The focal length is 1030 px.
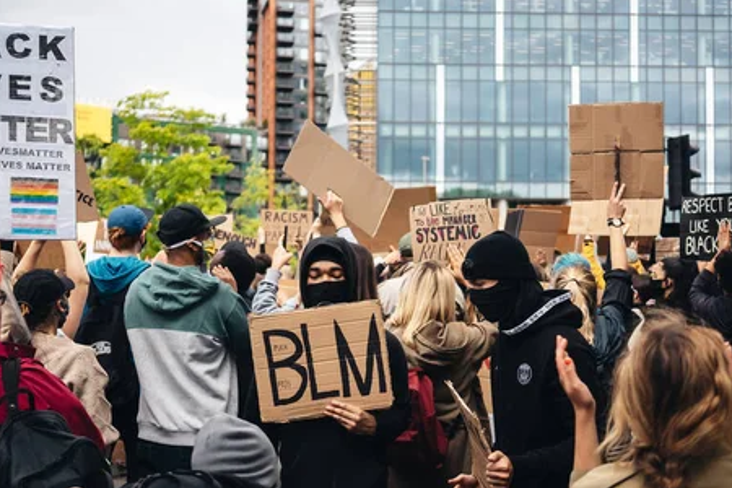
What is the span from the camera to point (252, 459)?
285 cm

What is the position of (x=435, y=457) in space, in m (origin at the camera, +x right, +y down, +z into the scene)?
(0.32, 0.98, 4.71)

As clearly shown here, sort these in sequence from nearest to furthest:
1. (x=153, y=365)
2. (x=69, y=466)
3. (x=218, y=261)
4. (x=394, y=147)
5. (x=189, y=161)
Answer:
1. (x=69, y=466)
2. (x=153, y=365)
3. (x=218, y=261)
4. (x=189, y=161)
5. (x=394, y=147)

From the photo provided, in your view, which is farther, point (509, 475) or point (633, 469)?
point (509, 475)

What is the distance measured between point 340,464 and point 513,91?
6230 centimetres

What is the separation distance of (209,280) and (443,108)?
200ft

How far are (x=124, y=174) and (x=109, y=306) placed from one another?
46.6 m

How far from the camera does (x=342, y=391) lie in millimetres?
4064

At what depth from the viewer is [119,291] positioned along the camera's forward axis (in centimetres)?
591

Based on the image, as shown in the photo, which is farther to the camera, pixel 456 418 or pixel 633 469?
pixel 456 418

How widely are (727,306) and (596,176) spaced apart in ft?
10.1

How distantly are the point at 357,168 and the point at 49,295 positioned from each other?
4108mm

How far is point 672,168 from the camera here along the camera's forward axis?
1245 centimetres

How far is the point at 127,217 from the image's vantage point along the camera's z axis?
586 cm

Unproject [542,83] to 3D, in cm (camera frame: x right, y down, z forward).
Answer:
(1117, -1014, 6491)

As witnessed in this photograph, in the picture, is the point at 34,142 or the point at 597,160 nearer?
the point at 34,142

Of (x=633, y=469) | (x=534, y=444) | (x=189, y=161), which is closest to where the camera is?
(x=633, y=469)

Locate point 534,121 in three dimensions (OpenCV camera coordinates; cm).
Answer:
(1065, -777, 6491)

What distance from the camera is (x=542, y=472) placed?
150 inches

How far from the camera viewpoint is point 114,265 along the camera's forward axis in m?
5.85

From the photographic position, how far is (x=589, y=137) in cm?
955

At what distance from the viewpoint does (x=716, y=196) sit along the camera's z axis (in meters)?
9.57

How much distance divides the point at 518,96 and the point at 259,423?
62161 mm
